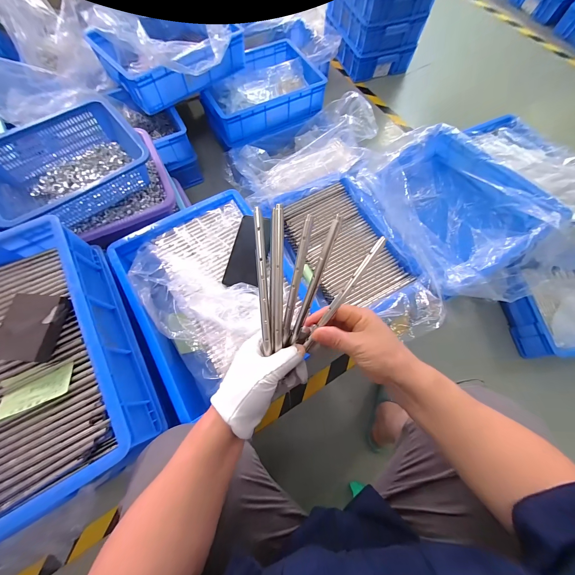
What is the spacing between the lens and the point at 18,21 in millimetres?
821

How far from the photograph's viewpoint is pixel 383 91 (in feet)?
4.125

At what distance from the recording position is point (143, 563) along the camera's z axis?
209 millimetres

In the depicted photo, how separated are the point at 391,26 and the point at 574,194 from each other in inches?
37.94

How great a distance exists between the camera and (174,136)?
79.0cm

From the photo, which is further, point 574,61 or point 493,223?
point 574,61

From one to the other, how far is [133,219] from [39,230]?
21.1 centimetres

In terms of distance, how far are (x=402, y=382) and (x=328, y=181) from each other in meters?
0.596

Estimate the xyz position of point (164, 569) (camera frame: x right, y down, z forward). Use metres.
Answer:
(-0.104, 0.239, 0.211)

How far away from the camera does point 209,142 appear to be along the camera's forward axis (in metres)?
1.213

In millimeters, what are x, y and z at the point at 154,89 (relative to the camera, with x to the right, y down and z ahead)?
(-401, -599, 753)

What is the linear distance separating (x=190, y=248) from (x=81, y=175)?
1.076ft

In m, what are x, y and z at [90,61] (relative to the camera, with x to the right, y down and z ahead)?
(-0.666, -0.764, 0.843)

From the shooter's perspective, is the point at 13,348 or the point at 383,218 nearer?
the point at 13,348

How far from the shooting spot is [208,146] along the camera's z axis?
121.5 centimetres

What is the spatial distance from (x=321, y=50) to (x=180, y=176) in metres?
0.886

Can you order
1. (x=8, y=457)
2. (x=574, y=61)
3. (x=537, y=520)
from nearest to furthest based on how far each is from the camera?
1. (x=537, y=520)
2. (x=8, y=457)
3. (x=574, y=61)

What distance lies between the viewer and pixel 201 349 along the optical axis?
46.4 centimetres

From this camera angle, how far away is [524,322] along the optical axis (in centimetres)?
73.3

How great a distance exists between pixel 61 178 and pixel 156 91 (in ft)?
1.346

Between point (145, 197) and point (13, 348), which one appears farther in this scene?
point (145, 197)

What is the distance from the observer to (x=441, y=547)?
21.0 centimetres

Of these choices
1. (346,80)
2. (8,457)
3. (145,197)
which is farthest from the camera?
(346,80)
